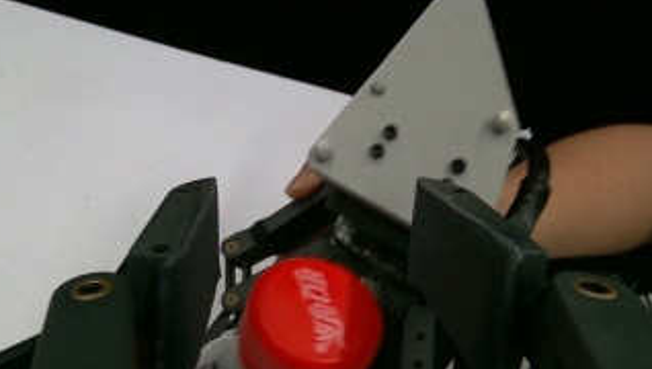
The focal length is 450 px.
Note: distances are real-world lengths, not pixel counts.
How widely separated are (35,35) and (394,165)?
1.581ft

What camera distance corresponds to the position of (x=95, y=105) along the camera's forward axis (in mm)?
402

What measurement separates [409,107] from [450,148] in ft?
0.057

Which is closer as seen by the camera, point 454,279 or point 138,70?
point 454,279

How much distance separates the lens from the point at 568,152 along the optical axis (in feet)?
1.170

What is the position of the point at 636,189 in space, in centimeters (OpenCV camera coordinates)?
(22.0, 0.4, 33.6)

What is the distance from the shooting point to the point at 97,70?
0.438m

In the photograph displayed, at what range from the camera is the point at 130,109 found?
16.18 inches

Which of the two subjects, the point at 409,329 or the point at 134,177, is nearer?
the point at 409,329

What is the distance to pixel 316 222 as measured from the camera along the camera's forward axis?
0.189 metres

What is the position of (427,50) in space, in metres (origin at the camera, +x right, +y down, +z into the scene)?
(0.031, -0.041, 0.144)

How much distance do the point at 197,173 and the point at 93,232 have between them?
0.100 m

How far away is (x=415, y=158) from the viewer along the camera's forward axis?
13.2cm

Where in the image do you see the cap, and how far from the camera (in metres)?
(310, 335), 0.096 metres

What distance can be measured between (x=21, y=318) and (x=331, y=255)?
212mm

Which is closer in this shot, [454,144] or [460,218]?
[460,218]

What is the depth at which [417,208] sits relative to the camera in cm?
11.7

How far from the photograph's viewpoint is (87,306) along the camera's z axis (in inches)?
2.52
